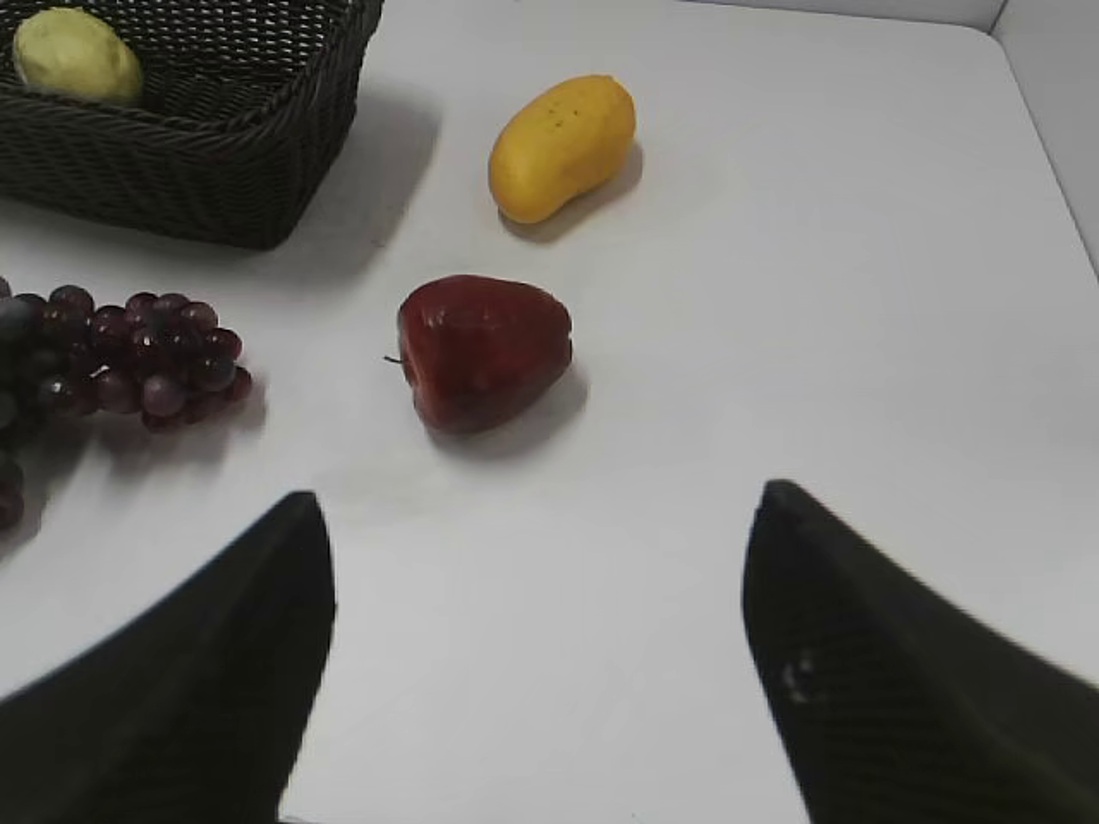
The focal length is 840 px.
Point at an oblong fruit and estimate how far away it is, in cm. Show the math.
Position in the image: (562, 145)
Opposite edges: (491, 189), (633, 102)
Span in the image = sqrt((633 - 491)^2 + (189 - 102)^2) = 167 px
Actual span ≈ 10.5 cm
Depth = focal length * actual span / span in the image = 840 * 10.5 / 167 = 52.8 cm
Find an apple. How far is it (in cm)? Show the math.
Position in the image: (483, 352)
Opposite edges: (400, 358), (572, 350)
Span in the image = sqrt((572 - 400)^2 + (358 - 350)^2) = 172 px
Actual span ≈ 8.3 cm
Depth = focal length * actual span / span in the image = 840 * 8.3 / 172 = 40.5 cm
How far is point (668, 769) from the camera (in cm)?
32.5
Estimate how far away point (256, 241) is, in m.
0.502
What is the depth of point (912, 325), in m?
0.464
